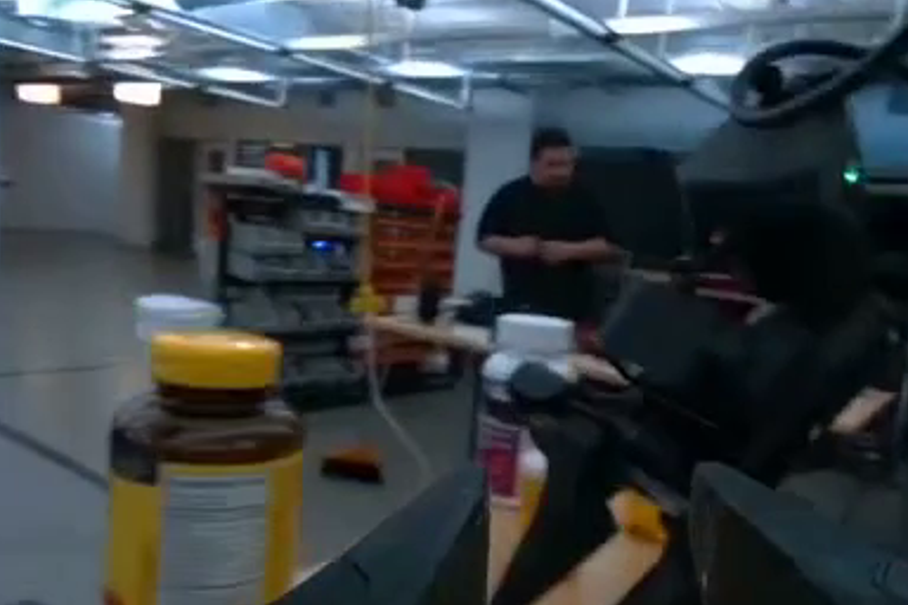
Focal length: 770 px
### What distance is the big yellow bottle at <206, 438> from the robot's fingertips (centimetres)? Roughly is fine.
21 centimetres

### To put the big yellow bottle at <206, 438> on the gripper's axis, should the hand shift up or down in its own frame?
down

